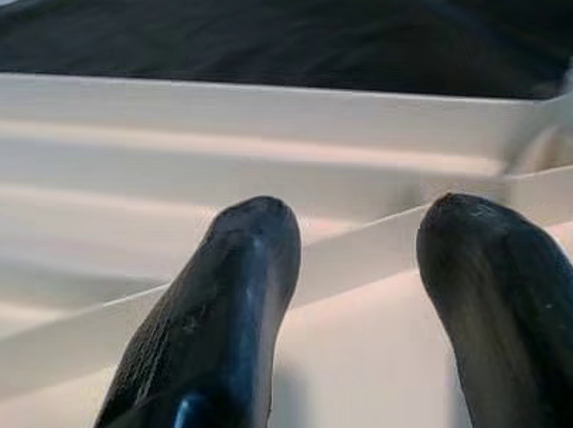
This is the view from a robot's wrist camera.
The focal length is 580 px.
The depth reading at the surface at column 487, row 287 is 2.9 in.
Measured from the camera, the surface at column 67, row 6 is 18.7 in away.
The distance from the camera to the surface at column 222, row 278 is 2.8 in.
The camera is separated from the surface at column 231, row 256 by 2.9 in.
